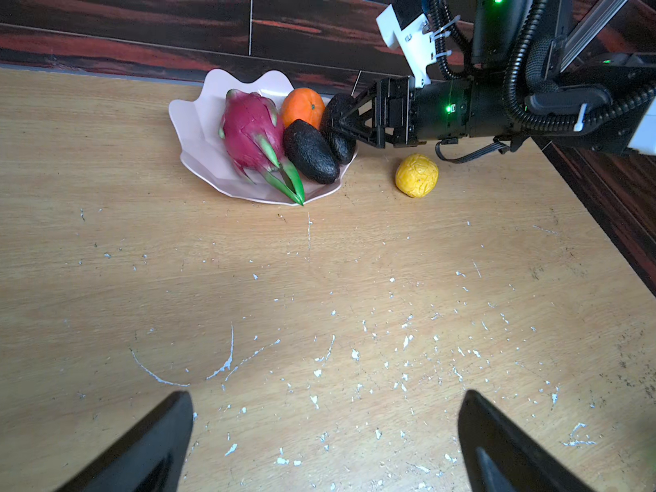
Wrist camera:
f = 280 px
The z-distance from the camera to point (x=345, y=427) is 289 mm.
The z-distance from the camera to point (x=450, y=340) is 377 mm.
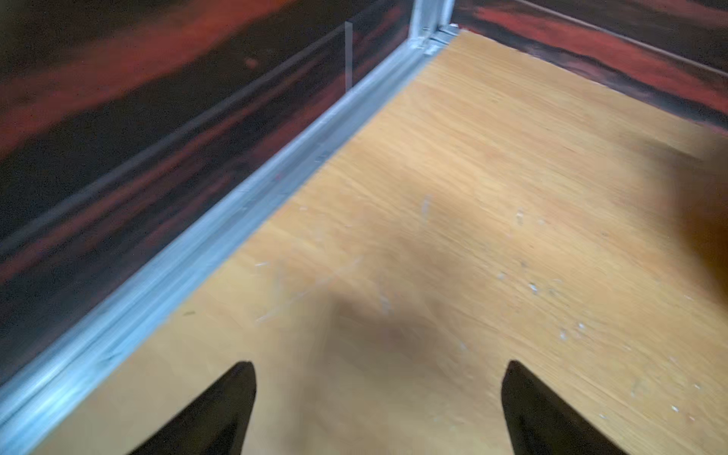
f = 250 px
The z-distance from the camera to point (x=333, y=184) is 228 mm.
The z-distance from the camera to point (x=519, y=55) is 361 mm.
